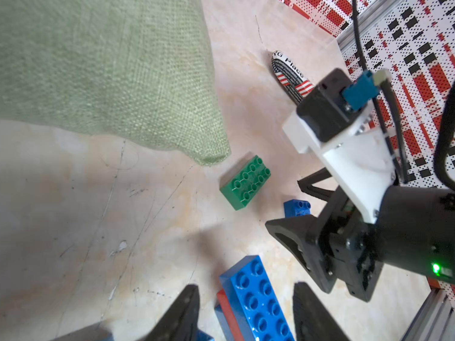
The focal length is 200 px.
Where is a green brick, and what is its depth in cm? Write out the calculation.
Position in the image: (241, 189)
Endpoints: (228, 201), (265, 166)
Apparent size = √((265 - 228)² + (201 - 166)²) = 51 px
Actual size ≈ 6.4 cm
Depth = focal length × actual size / apparent size = 200 × 6.4 / 51 = 25.1 cm
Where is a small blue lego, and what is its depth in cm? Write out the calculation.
Position in the image: (297, 207)
Endpoints: (284, 209), (310, 205)
Apparent size = √((310 - 284)² + (209 - 205)²) = 26 px
Actual size ≈ 3.6 cm
Depth = focal length × actual size / apparent size = 200 × 3.6 / 26 = 27.7 cm
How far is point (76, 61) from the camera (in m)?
0.09
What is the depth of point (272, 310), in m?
0.16
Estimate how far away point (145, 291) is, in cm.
16.8
